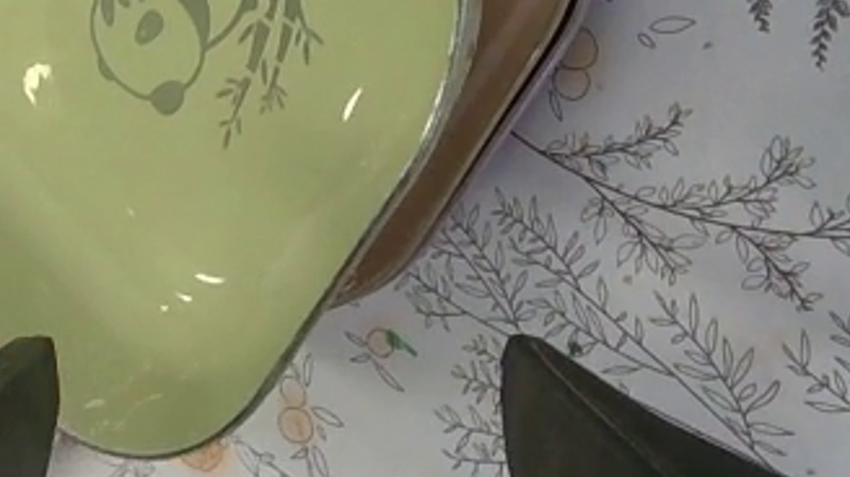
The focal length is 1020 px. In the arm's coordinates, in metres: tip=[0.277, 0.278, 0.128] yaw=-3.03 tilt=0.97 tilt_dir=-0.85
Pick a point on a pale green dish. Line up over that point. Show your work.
Pale green dish: at (143, 55)
Going straight down, the gripper lands at: (595, 266)
Offset right in the picture ≈ -0.066 m
Offset up in the picture ≈ 0.047 m
Picture right, in the arm's axes = (cos(yaw), sin(yaw)) = (cos(-3.03), sin(-3.03)) = (-0.994, -0.111)
Picture up, in the arm's axes = (-sin(yaw), cos(yaw)) = (0.111, -0.994)
Move = offset right · picture right + offset up · picture up = -0.066 · (-0.994, -0.111) + 0.047 · (0.111, -0.994) = (0.071, -0.039) m
Goal = tip + move = (0.277, 0.278) + (0.071, -0.039) = (0.348, 0.239) m
Distance to move = √(0.071² + (-0.039)²) = 0.081 m
Lined up before the move (within 0.02 m)? 0.081 ≥ 0.02, so no
